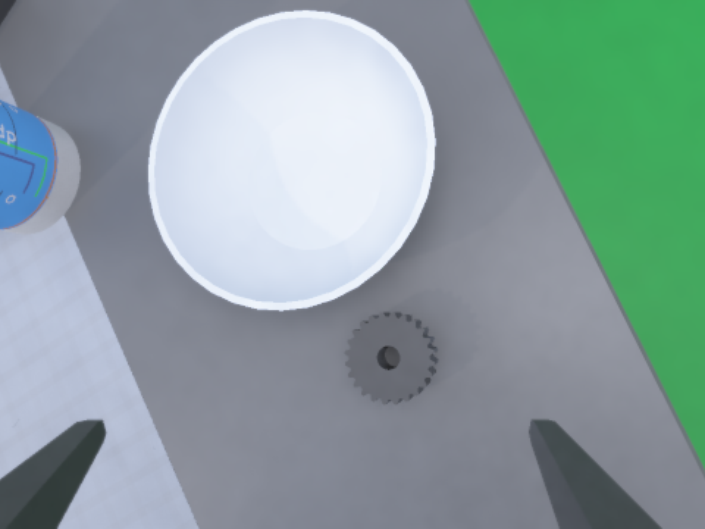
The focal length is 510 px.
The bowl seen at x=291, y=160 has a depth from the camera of 10 inches.
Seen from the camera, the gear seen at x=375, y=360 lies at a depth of 8 inches.
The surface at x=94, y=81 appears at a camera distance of 11 inches.
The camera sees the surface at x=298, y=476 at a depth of 9 inches.
